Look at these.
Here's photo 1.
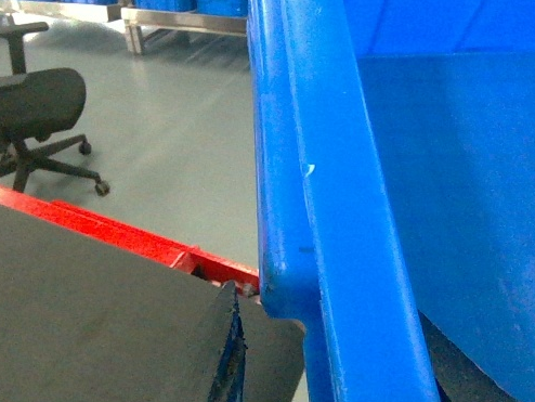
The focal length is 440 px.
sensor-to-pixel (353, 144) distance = 8.4cm.
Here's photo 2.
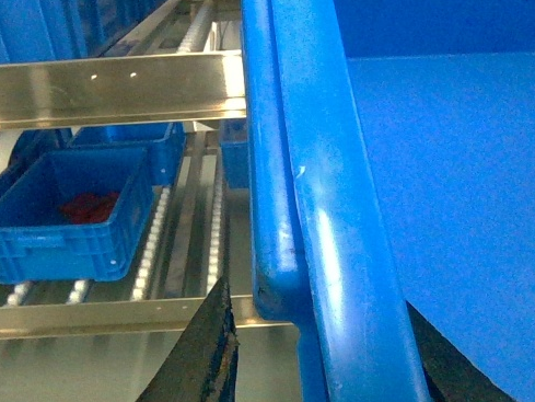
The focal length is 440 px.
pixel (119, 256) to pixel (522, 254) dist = 92.4cm.
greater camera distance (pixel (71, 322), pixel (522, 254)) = Pixel (71, 322).
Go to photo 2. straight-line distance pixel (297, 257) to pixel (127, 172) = 131.1cm.
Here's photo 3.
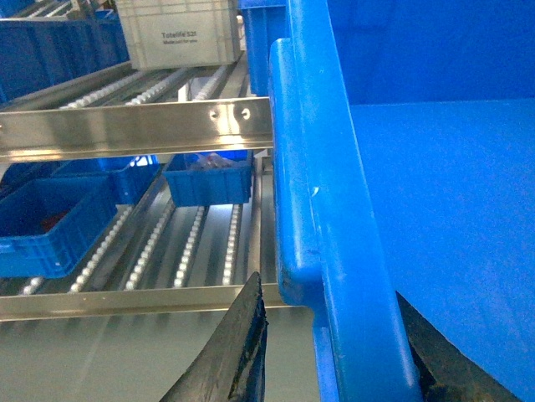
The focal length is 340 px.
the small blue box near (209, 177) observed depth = 130.8cm.
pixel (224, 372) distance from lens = 6.6cm.
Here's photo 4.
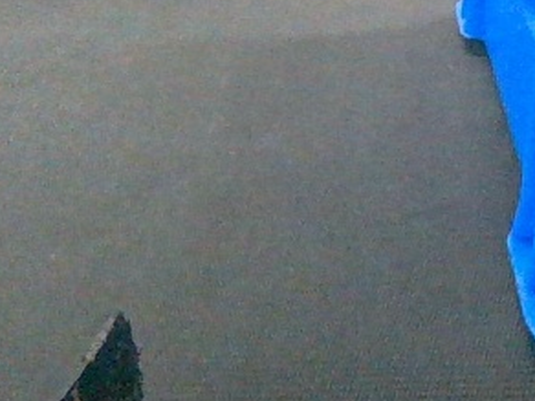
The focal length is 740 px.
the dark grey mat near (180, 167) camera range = 35.9cm.
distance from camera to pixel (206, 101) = 41.5cm.
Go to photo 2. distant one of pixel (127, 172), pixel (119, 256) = Pixel (127, 172).
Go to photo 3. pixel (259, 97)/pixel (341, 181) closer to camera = Pixel (341, 181).
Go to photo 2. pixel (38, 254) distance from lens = 99.3cm.
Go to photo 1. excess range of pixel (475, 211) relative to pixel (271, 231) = 17.7cm.
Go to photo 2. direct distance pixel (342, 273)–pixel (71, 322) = 105.4cm.
